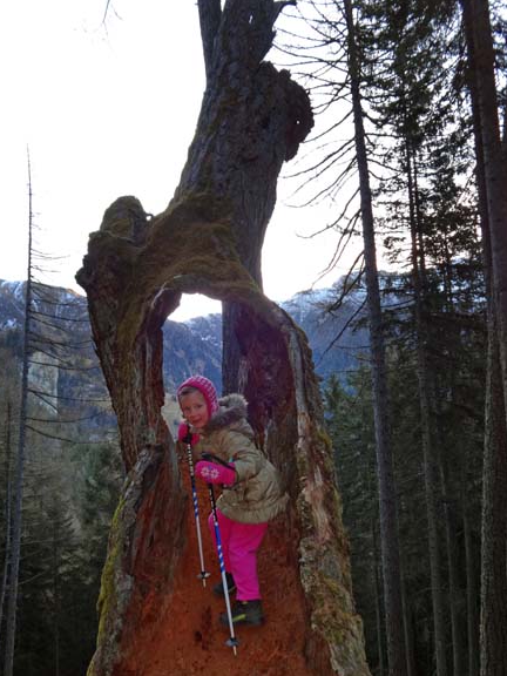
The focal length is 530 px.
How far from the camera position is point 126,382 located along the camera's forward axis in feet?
15.9

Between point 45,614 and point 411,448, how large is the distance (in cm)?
1692

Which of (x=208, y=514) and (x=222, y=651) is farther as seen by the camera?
(x=208, y=514)

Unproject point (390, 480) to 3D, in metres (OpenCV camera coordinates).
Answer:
(2.51, 2.63, 9.76)

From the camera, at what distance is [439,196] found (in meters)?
13.6

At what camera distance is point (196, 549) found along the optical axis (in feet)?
14.6

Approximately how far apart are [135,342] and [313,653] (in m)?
2.87

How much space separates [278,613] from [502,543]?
4652 millimetres

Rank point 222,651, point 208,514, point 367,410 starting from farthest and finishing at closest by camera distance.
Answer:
point 367,410, point 208,514, point 222,651

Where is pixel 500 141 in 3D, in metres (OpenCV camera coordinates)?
(3.17, -2.51, 7.09)

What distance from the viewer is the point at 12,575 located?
45.8ft

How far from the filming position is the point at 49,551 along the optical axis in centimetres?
2221

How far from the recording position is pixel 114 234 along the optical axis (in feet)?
19.4

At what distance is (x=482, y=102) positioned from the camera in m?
7.26

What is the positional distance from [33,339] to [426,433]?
10.9 metres

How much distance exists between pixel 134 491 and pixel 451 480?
47.0 ft

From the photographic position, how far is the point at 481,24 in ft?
23.3

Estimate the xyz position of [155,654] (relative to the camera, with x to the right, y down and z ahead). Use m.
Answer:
(-0.65, 2.09, 3.39)

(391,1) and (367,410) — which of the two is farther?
(367,410)

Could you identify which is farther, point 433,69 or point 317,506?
point 433,69

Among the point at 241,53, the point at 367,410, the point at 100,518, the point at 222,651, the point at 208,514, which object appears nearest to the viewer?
the point at 222,651

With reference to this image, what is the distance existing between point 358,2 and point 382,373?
633 cm

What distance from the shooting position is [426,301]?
45.0 feet
